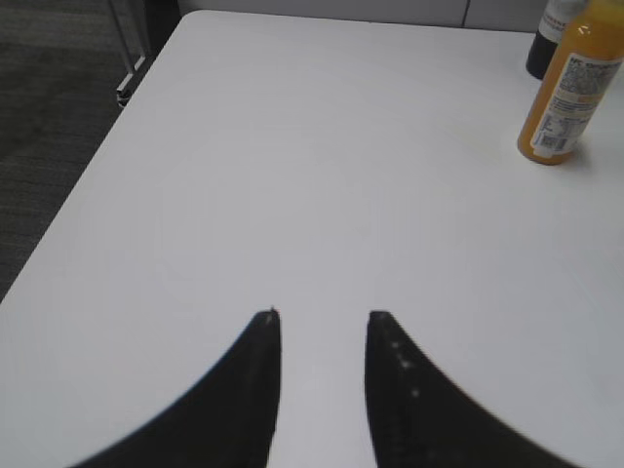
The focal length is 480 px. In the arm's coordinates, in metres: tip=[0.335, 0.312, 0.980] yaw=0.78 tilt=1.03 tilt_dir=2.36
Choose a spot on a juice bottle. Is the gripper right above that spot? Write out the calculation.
Juice bottle: at (570, 90)
Going straight down, the gripper lands: below the image
Error right in the image: about 0.215 m
Error up in the image: about 0.303 m
Image right, in the arm's axes = (cos(yaw), sin(yaw)) = (cos(0.78), sin(0.78)) = (0.711, 0.703)
Image up, in the arm's axes = (-sin(yaw), cos(yaw)) = (-0.703, 0.711)
Move = error right * image right + error up * image up = 0.215 * (0.711, 0.703) + 0.303 * (-0.703, 0.711) = (-0.060, 0.367) m
New position = tip + move = (0.335, 0.312) + (-0.060, 0.367) = (0.275, 0.679) m
Distance to move = sqrt((-0.060)^2 + 0.367^2) = 0.372 m
Lined up (within 0.02 m)? 0.372 >= 0.02, so no
